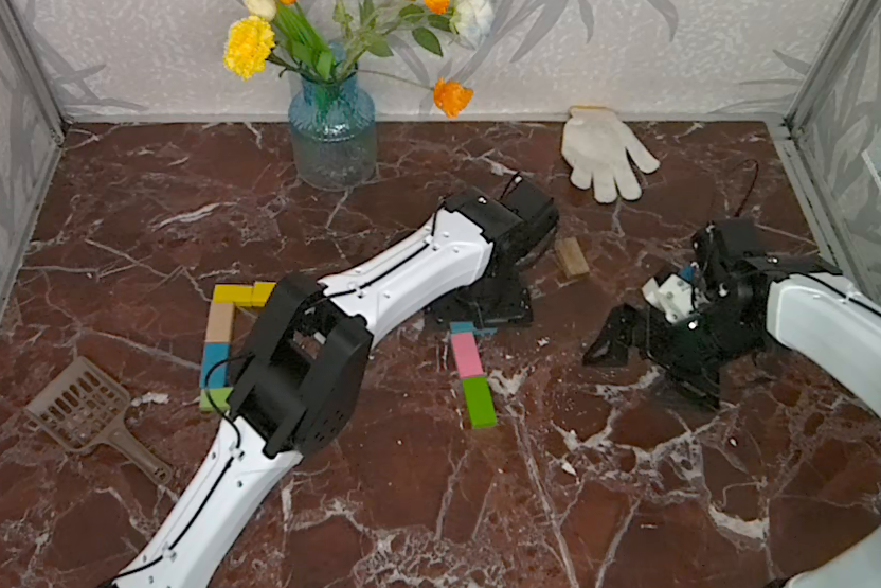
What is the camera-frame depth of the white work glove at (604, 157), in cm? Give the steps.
Edges: (568, 117), (639, 197)
Actual size ≈ 16.9 cm
Size in the image = √((639 - 568)² + (197 - 117)²) = 107 px
Focal length ≈ 780 px
Depth = focal length × actual size / size in the image = 780 × 16.9 / 107 = 123.2 cm
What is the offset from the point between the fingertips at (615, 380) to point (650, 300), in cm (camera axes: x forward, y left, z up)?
-0.1, -4.0, 9.2
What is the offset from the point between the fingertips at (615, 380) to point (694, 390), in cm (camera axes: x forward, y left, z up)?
-8.1, -5.8, 1.0
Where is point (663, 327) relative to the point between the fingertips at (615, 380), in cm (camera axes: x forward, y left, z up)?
-6.8, -3.1, 7.3
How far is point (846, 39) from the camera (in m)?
1.12
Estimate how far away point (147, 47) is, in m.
1.17
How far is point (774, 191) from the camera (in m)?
1.16
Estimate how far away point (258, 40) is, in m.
0.92
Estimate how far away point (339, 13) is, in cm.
95.0
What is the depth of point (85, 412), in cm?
93.0
